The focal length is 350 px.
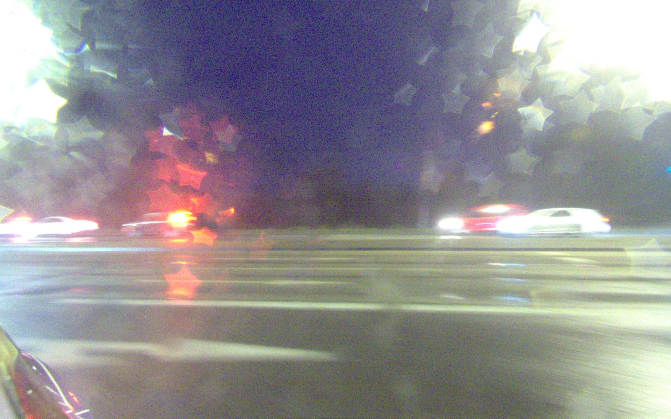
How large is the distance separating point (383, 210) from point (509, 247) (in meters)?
23.3

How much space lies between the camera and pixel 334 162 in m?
37.7

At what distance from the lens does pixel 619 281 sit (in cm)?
633

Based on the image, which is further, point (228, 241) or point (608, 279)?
point (228, 241)

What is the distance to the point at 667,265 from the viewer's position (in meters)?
7.79

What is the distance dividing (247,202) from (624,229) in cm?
6282

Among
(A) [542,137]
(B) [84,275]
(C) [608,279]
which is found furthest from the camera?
(A) [542,137]

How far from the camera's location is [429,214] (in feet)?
108

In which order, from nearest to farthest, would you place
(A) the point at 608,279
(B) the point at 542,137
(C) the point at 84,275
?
(A) the point at 608,279 < (C) the point at 84,275 < (B) the point at 542,137

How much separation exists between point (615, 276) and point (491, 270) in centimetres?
227

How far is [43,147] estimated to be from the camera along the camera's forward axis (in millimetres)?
45998

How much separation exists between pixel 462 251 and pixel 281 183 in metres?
34.8

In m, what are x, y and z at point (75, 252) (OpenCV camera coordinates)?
(-9.16, 1.55, 12.53)

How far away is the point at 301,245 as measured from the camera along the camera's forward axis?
1221 cm

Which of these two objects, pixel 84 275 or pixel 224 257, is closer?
pixel 84 275

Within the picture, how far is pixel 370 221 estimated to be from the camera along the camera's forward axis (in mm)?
34516

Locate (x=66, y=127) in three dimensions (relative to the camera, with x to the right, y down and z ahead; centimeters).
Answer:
(-3145, -930, 4155)

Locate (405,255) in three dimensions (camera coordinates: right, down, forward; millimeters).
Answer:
(2194, 1347, 10185)

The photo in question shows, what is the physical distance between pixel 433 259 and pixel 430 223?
25284 millimetres

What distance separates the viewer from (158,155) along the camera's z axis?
39.3 m

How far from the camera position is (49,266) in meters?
9.50

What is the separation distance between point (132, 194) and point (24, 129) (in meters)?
18.3

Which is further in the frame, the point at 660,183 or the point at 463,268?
the point at 660,183
